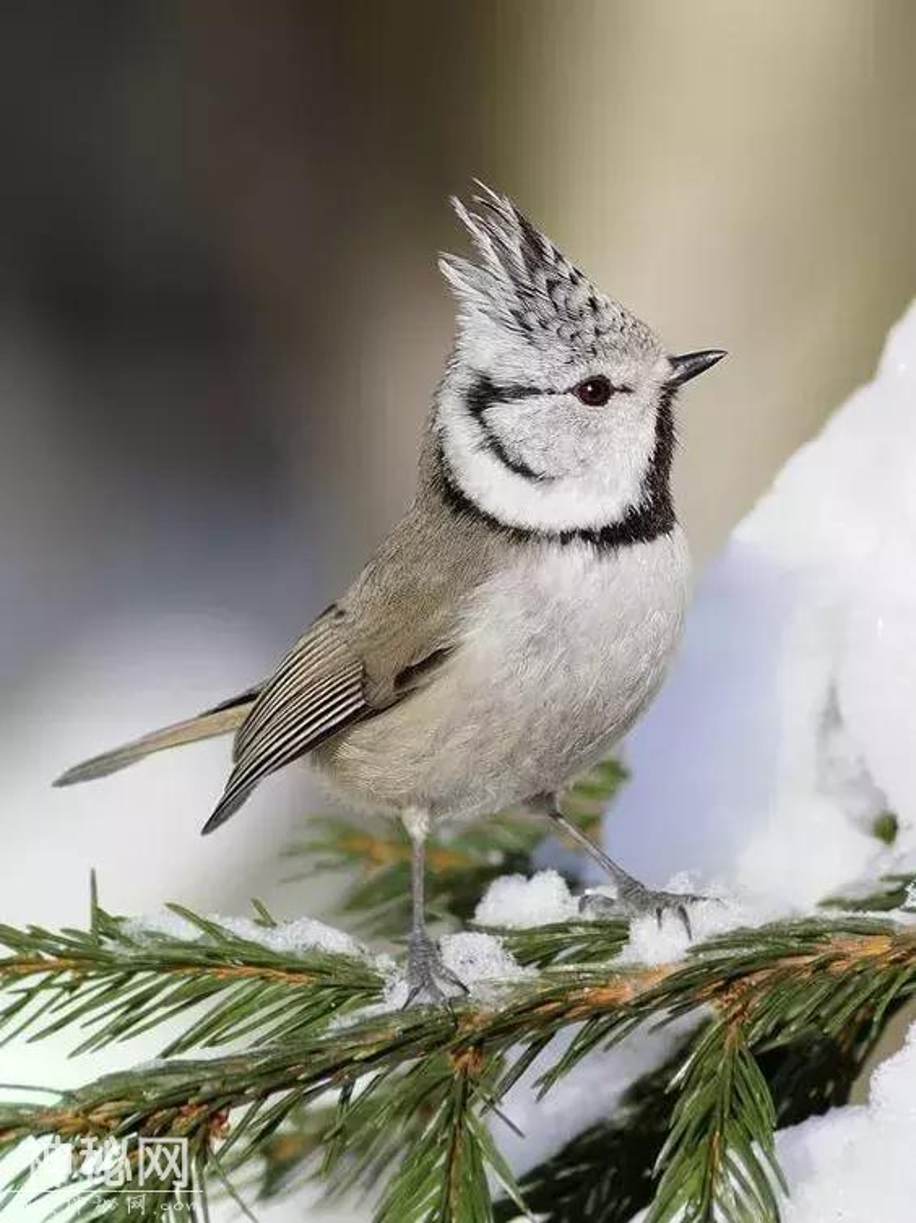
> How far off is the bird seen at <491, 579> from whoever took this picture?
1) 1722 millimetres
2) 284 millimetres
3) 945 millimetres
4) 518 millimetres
2)
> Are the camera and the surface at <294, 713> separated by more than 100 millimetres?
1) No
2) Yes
2)
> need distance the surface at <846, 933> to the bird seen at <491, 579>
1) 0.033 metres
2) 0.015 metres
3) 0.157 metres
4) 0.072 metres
4)
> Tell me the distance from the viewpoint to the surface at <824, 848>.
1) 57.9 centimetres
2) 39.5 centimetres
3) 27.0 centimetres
3)
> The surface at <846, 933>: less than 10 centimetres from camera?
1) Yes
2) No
2)
